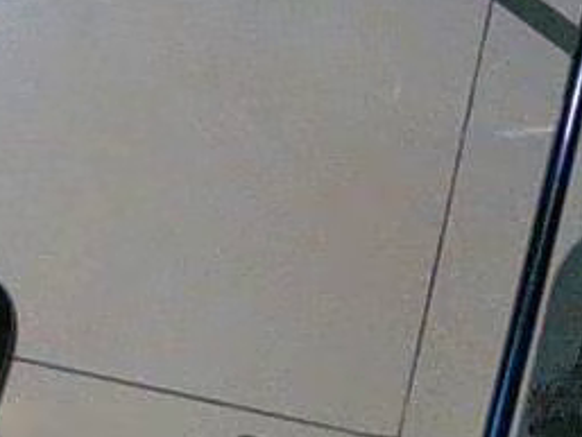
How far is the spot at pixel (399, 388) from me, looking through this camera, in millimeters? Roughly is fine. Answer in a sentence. The z-distance from the camera to the spot at pixel (399, 388) is 694 mm.
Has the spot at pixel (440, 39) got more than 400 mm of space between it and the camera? Yes.
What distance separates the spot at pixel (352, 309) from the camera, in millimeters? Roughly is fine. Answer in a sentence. The spot at pixel (352, 309) has a depth from the camera of 689 mm.
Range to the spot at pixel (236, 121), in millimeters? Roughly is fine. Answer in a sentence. Looking through the camera, the spot at pixel (236, 121) is about 673 mm away.
